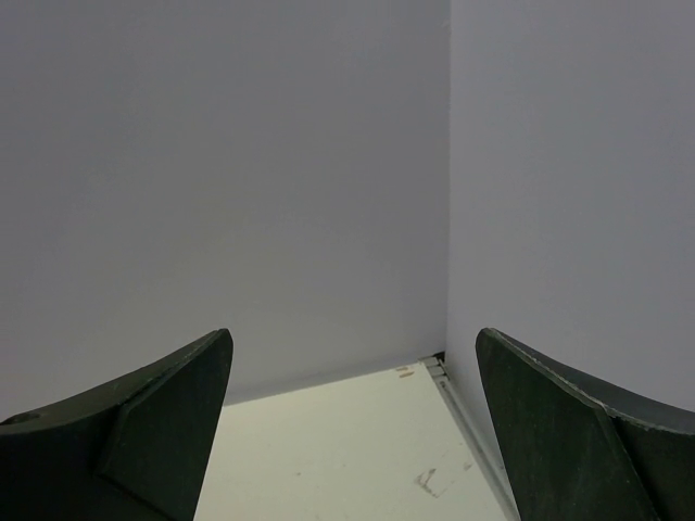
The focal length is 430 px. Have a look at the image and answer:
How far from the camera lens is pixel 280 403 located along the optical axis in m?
0.836

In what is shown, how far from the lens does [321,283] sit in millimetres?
787

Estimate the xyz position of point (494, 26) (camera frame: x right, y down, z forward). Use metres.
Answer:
(0.175, -0.304, 0.534)

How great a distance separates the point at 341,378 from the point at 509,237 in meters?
0.481

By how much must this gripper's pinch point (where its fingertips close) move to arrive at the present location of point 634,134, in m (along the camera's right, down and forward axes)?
(0.241, -0.133, 0.214)

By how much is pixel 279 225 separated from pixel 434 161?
0.283 meters

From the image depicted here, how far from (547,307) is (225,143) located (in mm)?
504

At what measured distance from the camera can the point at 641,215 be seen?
0.373 m

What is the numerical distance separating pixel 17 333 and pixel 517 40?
86.4 cm

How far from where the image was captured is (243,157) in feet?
2.128

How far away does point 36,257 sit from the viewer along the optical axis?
2.130 ft

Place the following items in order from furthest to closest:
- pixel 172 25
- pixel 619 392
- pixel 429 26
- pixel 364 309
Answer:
pixel 364 309, pixel 429 26, pixel 172 25, pixel 619 392

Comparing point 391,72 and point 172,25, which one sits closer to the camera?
point 172,25

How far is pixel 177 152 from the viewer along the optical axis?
624 millimetres

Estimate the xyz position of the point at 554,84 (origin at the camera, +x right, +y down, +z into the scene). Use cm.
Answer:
(21.0, -19.5, 44.9)

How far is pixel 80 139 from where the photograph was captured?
0.586 m

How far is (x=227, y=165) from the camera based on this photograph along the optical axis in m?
0.649

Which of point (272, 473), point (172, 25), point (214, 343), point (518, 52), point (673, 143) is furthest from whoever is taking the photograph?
point (272, 473)

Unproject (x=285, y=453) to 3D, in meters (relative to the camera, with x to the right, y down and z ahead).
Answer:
(-0.123, 0.321, 0.734)

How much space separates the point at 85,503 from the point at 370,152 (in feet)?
2.181

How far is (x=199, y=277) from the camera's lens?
0.726 meters

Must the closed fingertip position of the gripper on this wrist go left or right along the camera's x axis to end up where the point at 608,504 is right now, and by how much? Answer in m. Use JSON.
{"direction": "right", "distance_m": 0.043}

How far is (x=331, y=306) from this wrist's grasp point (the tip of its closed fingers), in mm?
670

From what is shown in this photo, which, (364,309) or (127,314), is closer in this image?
(127,314)

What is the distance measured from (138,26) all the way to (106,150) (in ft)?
0.564

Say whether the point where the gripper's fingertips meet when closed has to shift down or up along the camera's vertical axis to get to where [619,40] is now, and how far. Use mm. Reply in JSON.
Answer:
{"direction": "up", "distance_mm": 212}

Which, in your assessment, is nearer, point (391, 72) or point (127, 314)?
point (391, 72)
